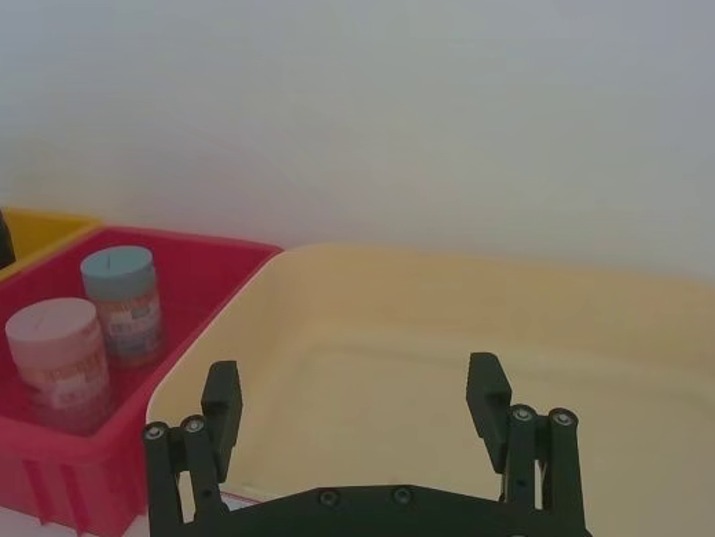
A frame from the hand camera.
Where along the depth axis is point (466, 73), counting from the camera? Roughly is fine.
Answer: Point (466, 73) is at a depth of 0.38 m.
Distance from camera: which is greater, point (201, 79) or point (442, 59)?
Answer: Of point (201, 79) and point (442, 59), the one sitting further away is point (201, 79).
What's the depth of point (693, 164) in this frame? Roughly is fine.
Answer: Along the camera's viewing axis, point (693, 164) is 0.36 m out.
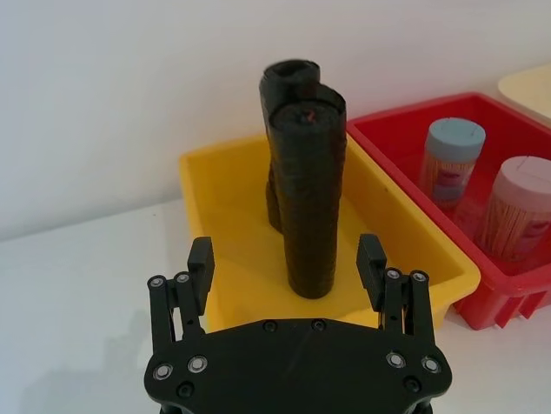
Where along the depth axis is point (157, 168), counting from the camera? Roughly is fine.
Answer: Point (157, 168) is at a depth of 0.40 m.
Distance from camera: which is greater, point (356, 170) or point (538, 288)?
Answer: Of point (356, 170) and point (538, 288), the one sitting further away is point (356, 170).
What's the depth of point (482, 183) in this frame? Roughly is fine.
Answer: Along the camera's viewing axis, point (482, 183) is 0.40 m out.
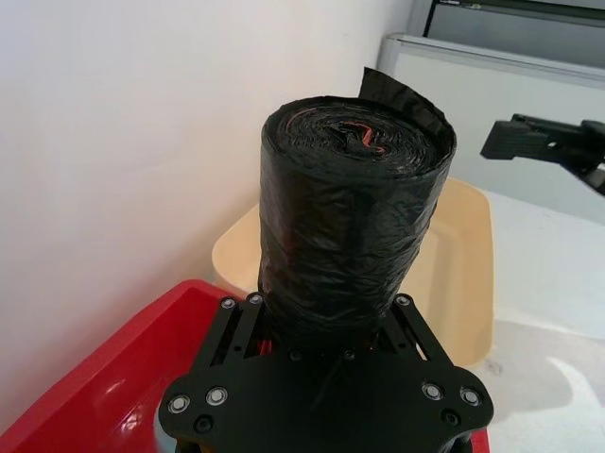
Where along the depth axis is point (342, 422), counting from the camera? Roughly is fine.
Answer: Point (342, 422) is at a depth of 0.10 m.
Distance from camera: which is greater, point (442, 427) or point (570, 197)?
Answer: Of point (442, 427) and point (570, 197), the one sitting further away is point (570, 197).
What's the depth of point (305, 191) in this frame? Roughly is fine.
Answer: Along the camera's viewing axis, point (305, 191) is 0.09 m out.
